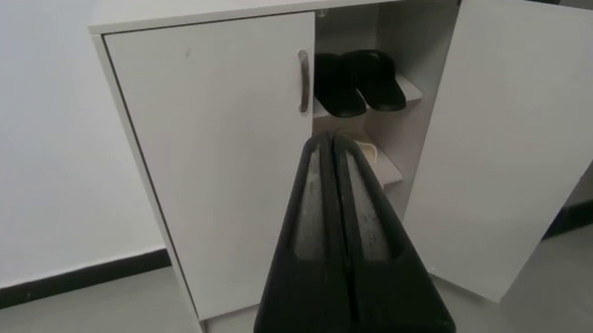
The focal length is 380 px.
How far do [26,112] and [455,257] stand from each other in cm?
69.2

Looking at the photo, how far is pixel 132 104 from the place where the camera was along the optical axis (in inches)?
13.62

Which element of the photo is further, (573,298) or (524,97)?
(573,298)

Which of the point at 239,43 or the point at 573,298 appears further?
the point at 573,298

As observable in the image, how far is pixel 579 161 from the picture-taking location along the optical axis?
1.474 ft

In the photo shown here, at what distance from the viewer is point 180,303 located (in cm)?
75.8

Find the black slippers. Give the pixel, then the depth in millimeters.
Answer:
[361,79], 550 millimeters

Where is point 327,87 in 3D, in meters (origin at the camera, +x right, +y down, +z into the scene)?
(0.042, -0.111, 0.533)

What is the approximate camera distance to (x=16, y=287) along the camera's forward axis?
0.727 metres

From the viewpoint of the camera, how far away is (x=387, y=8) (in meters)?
0.585

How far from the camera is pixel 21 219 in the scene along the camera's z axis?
0.646 m

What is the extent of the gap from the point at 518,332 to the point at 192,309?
61.7 centimetres

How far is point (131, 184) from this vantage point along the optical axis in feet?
2.194

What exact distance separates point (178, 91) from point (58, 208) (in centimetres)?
44.5

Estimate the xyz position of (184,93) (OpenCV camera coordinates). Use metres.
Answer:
(-0.105, -0.069, 0.358)

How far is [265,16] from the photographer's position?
1.126ft

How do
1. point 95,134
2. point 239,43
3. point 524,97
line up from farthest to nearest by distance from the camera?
point 95,134, point 524,97, point 239,43

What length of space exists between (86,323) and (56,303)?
8.0 centimetres
